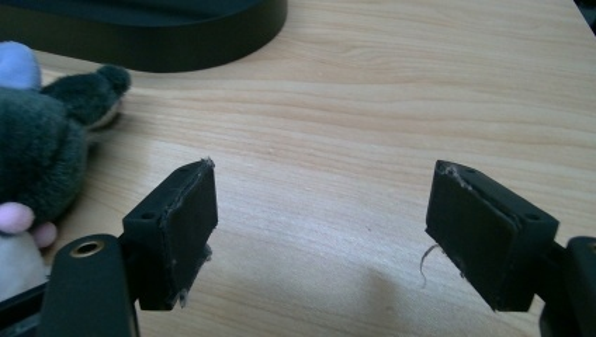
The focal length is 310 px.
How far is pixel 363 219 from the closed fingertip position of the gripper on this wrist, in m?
0.031

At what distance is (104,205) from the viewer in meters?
0.131

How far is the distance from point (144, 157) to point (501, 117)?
7.63 inches

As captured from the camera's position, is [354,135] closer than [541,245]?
No

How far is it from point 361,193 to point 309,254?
0.125 ft

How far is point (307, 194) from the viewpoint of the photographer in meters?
0.138

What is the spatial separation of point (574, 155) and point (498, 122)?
3.9 centimetres

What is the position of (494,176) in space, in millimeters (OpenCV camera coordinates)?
(97, 3, 149)

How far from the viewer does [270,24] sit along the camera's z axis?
0.197 metres

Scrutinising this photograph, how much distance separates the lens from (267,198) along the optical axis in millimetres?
136

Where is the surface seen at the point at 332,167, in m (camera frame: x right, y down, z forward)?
(0.017, -0.001, 0.147)

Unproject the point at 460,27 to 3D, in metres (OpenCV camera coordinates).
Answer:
(0.123, -0.107, 0.227)

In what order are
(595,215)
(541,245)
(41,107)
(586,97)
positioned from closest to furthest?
(541,245), (41,107), (595,215), (586,97)

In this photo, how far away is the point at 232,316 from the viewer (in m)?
0.108

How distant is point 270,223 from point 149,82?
11.6 centimetres

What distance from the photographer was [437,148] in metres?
0.157

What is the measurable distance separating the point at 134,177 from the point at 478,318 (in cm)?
15.3

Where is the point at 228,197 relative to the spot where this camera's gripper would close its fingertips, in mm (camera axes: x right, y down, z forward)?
(-39, 4, 23)

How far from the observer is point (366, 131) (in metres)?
0.162

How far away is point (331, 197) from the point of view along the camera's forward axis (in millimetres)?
138

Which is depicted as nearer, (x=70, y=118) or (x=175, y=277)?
(x=175, y=277)

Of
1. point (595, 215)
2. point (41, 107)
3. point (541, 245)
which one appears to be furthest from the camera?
point (595, 215)

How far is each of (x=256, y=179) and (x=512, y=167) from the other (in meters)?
0.128

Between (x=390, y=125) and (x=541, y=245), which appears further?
(x=390, y=125)

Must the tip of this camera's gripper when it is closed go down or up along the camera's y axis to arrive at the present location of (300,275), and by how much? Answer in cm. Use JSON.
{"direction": "down", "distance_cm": 3.3}

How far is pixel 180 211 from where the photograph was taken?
0.238ft

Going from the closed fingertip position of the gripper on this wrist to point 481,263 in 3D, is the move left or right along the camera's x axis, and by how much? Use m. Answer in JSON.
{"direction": "right", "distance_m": 0.036}
